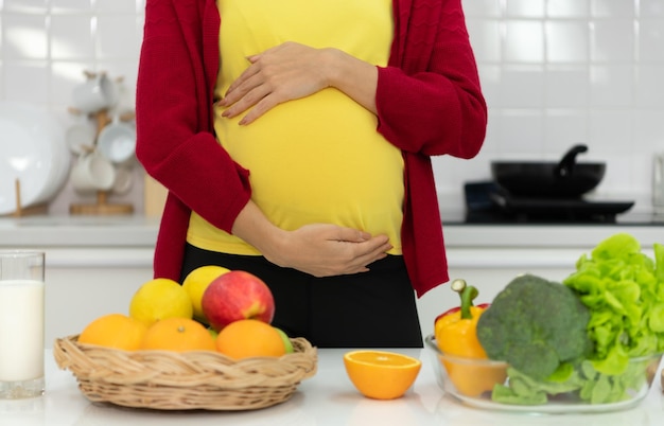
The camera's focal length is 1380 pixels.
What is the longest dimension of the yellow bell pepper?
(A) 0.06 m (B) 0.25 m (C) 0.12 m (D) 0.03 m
(C) 0.12 m
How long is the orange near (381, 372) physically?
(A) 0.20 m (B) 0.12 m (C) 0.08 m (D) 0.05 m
(C) 0.08 m
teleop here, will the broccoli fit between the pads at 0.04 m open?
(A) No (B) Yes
(A) No
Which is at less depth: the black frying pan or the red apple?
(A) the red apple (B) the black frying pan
(A) the red apple
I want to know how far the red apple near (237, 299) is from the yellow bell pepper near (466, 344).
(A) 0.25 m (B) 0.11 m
(A) 0.25 m
